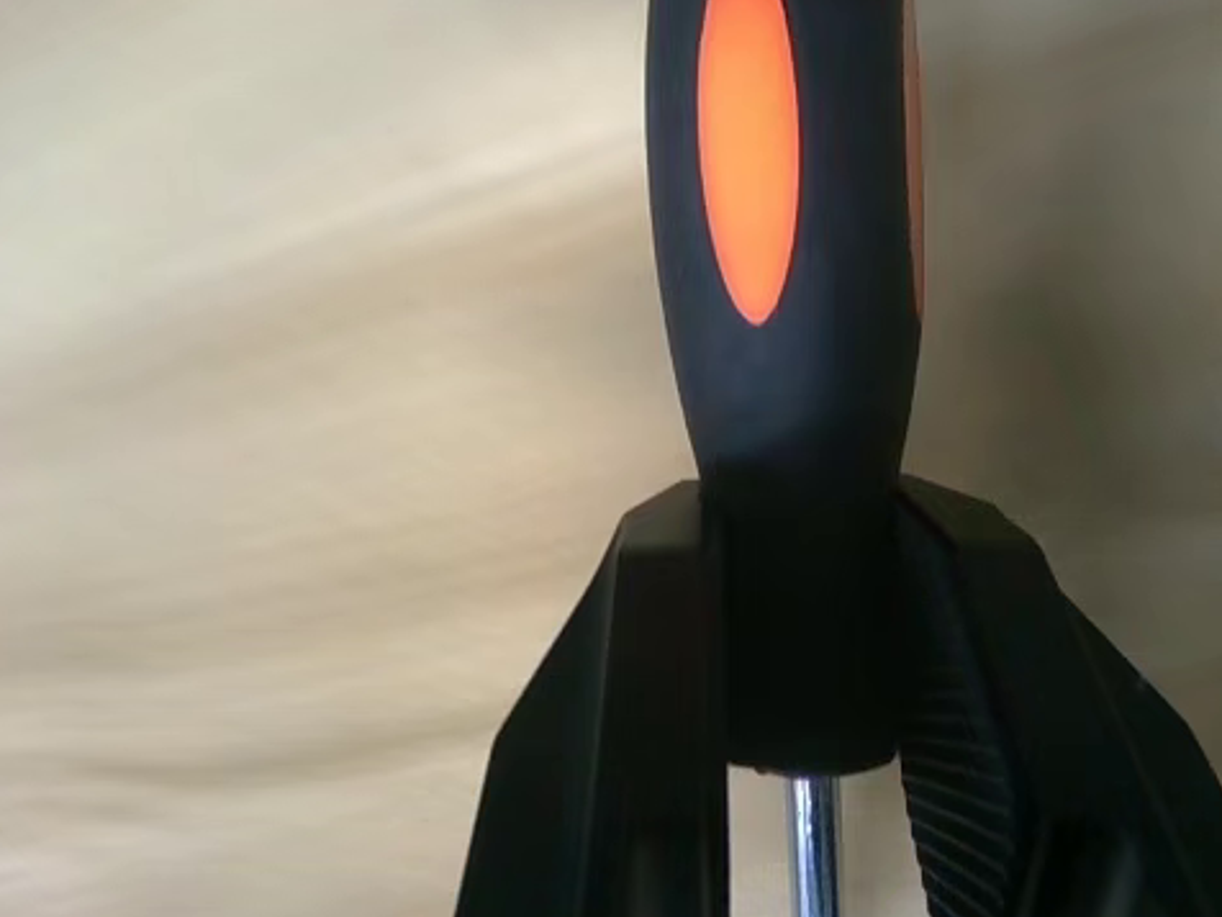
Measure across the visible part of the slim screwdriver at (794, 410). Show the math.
Physical size ~ 1.9 cm
Edge pixels: (686, 414), (906, 407)
Size in the image = sqrt((906 - 686)**2 + (414 - 407)**2) = 220 px
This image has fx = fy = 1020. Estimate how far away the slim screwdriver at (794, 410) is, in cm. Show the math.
Depth = focal length * physical size / size in the image = 1020 * 1.9 / 220 = 8.8 cm
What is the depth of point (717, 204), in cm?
8.5
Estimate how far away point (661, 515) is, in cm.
8.5
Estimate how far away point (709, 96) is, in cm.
8.4
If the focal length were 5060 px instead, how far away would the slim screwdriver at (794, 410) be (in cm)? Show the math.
Depth = focal length * physical size / size in the image = 5060 * 1.9 / 220 = 43.7 cm
